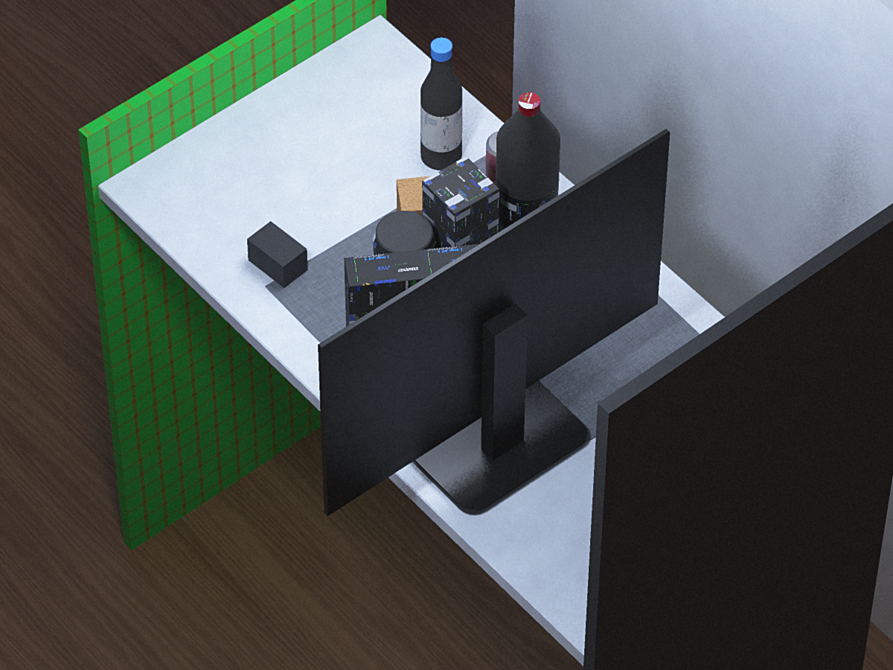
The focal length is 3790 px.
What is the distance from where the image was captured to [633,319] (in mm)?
5290

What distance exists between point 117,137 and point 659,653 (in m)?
1.099

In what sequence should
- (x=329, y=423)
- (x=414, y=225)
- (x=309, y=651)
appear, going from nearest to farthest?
(x=329, y=423)
(x=414, y=225)
(x=309, y=651)

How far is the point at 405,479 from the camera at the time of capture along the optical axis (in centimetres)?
511.8

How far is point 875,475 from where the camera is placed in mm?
5134

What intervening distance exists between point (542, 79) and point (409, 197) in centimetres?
71.8

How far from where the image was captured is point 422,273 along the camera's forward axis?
16.742 ft

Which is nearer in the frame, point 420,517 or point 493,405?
point 493,405

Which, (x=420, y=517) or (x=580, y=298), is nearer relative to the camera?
(x=580, y=298)

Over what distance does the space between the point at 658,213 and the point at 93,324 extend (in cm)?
164.7

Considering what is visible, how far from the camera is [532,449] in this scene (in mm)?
5136

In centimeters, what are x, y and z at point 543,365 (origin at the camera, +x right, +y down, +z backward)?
(13.1, 4.1, -510.5)

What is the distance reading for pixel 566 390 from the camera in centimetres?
521.2

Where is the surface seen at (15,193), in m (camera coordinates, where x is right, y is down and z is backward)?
(-0.751, -0.246, -6.614)

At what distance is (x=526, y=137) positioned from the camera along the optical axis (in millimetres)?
5147

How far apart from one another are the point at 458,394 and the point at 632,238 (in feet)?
1.033

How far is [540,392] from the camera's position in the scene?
5.196 meters

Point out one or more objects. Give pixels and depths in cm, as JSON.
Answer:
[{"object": "monitor", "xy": [493, 344], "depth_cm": 493.0}]
